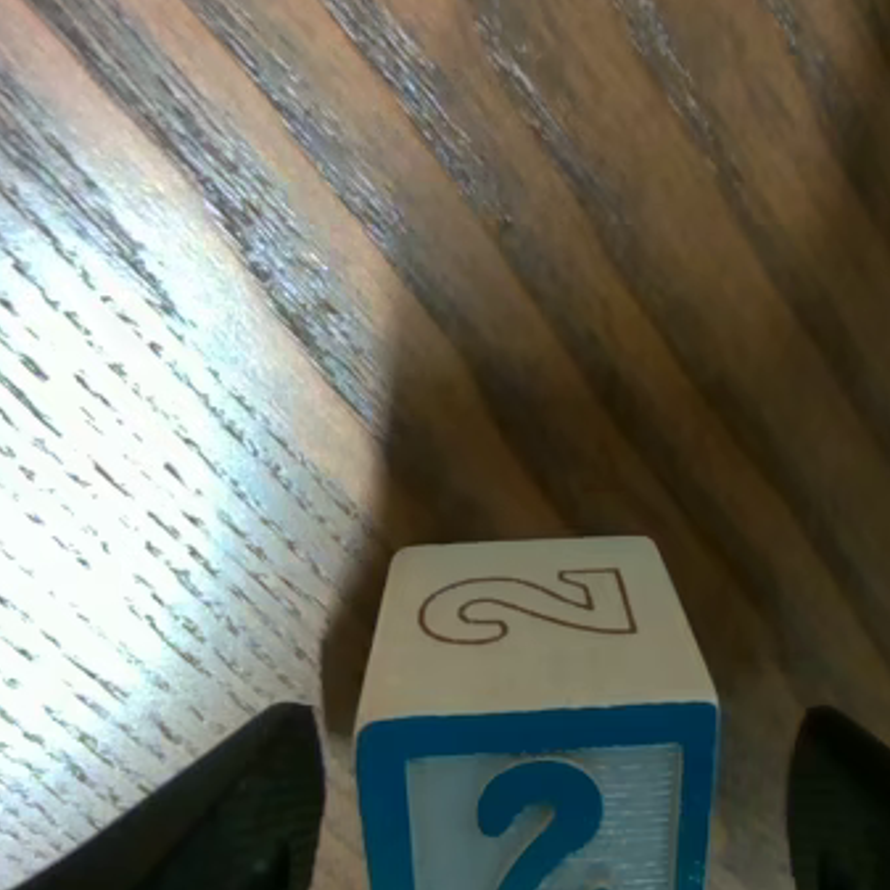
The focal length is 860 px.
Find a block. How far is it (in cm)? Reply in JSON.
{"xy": [537, 701], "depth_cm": 6.9}
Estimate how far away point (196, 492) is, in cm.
9.2
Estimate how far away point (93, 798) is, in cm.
10.5
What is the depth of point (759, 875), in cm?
11.6
